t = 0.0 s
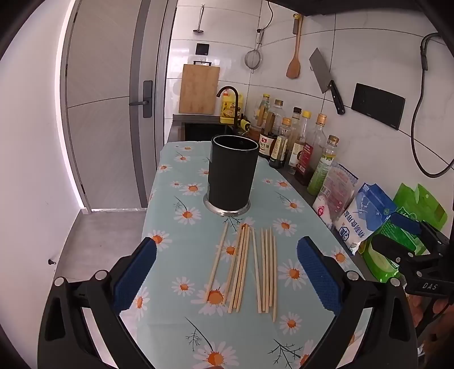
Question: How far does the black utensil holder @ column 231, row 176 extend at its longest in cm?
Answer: 18.9

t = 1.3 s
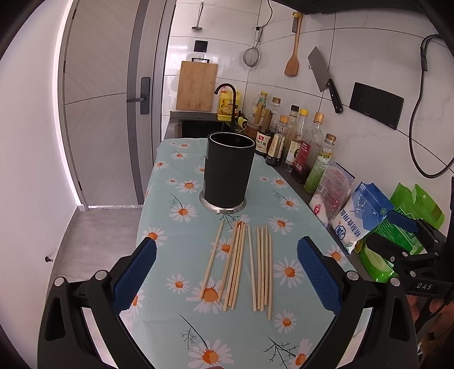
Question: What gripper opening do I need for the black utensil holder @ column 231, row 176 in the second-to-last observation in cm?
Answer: 9.9

